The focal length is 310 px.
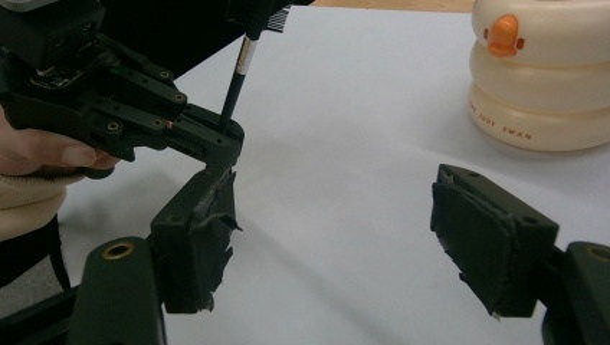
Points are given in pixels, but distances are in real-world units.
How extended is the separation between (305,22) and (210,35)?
28.69 inches

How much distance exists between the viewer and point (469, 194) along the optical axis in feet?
0.274

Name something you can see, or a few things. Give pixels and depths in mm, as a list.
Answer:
- stick (238, 79): 154 mm

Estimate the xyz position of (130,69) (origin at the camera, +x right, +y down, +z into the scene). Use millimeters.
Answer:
(-109, -64, 194)

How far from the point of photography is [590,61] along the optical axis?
0.518ft

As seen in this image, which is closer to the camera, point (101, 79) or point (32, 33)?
point (32, 33)

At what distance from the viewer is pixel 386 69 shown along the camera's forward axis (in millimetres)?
343

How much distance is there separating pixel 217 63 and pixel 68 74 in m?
0.365

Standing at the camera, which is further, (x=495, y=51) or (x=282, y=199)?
(x=282, y=199)

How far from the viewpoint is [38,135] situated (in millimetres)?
170

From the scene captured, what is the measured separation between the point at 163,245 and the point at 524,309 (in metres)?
0.083

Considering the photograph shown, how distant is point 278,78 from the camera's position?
1.342 feet

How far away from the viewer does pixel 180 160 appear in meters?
0.352

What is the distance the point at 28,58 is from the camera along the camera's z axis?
0.160 meters

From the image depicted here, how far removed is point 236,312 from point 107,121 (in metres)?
0.141

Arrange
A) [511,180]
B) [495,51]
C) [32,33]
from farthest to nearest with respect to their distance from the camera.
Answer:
[511,180]
[495,51]
[32,33]

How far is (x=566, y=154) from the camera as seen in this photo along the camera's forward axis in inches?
8.10

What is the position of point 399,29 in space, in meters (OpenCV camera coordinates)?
(0.121, -0.182, 0.397)
